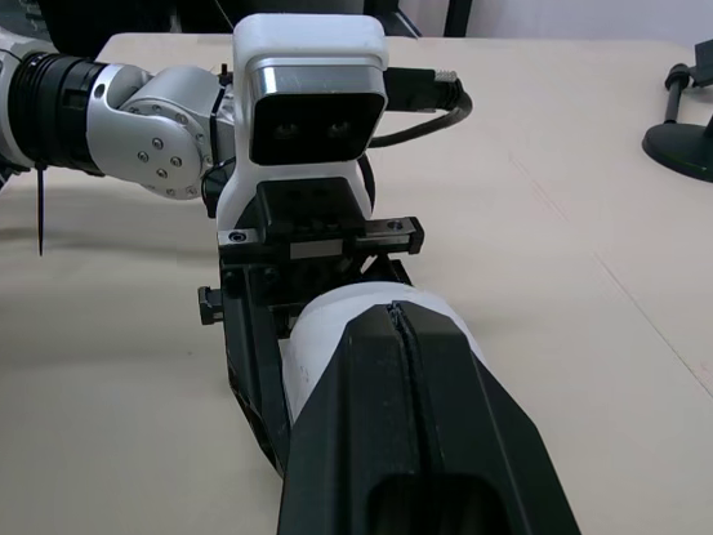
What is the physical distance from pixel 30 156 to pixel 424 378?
27.2cm

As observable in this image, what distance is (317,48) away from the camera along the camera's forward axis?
15.1 centimetres

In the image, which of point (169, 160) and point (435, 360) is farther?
point (169, 160)

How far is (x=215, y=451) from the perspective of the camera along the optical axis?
0.657ft

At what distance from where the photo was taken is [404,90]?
0.580 feet

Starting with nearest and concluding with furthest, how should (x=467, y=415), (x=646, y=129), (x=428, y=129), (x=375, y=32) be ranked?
(x=467, y=415), (x=375, y=32), (x=428, y=129), (x=646, y=129)

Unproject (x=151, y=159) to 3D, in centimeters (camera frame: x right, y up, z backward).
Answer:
(-10.2, 5.4, -24.9)

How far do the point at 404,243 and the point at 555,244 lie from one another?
0.583ft

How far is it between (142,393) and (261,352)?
105mm

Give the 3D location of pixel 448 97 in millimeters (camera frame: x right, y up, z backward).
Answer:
(32, 60, -181)

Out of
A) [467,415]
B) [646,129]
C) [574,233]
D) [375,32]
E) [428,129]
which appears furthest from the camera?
[646,129]

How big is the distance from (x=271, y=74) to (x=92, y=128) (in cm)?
14.4

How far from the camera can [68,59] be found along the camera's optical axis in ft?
0.829

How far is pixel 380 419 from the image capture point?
6.2cm

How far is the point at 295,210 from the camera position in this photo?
0.175 m

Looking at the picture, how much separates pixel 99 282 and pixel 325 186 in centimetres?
16.5

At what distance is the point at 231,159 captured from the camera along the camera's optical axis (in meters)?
0.228

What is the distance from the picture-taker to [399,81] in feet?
0.574

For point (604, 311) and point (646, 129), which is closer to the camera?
point (604, 311)

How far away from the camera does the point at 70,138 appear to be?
0.250 meters

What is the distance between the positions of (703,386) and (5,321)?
35.3 centimetres

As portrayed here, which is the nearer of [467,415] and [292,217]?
[467,415]

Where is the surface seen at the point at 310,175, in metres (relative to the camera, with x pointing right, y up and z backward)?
(-0.017, 0.033, -0.184)
